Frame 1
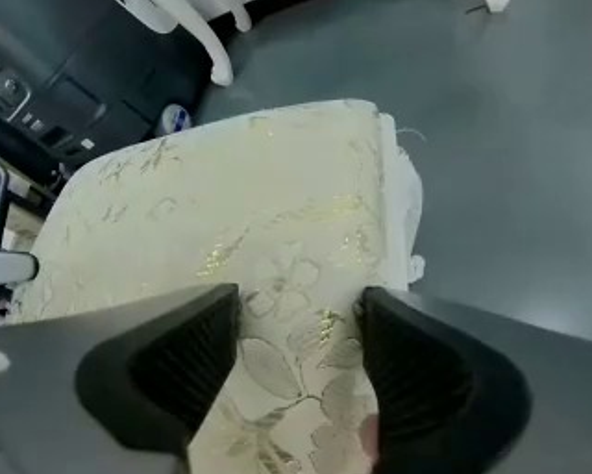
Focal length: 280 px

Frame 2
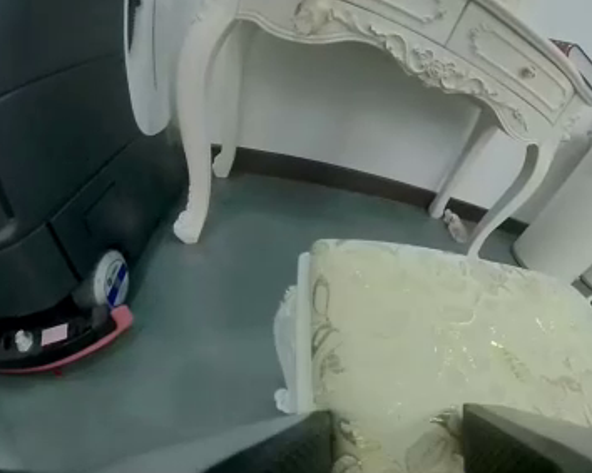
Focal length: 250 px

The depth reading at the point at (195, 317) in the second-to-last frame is 8 centimeters.
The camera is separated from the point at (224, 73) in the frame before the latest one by 87 centimeters.
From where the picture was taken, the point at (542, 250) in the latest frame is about 84 centimeters away.
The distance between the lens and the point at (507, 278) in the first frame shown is 43 centimeters.
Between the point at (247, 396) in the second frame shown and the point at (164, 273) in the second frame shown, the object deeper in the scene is the point at (164, 273) in the second frame shown.
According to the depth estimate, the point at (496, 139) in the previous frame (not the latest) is 48 centimeters from the camera.
